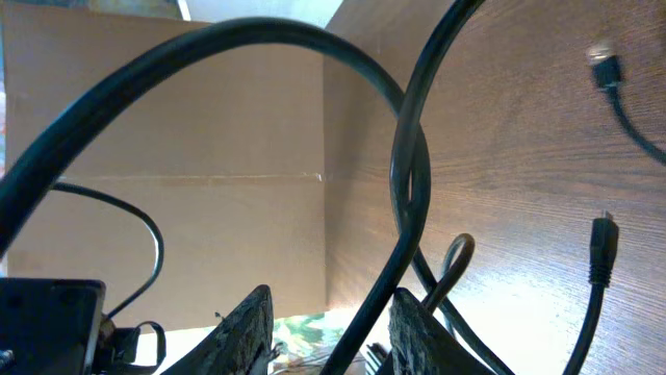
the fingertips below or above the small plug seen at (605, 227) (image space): below
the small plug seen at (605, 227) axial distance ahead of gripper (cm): 14
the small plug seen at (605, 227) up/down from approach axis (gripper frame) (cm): 6 down
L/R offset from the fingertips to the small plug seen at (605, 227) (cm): 20 right
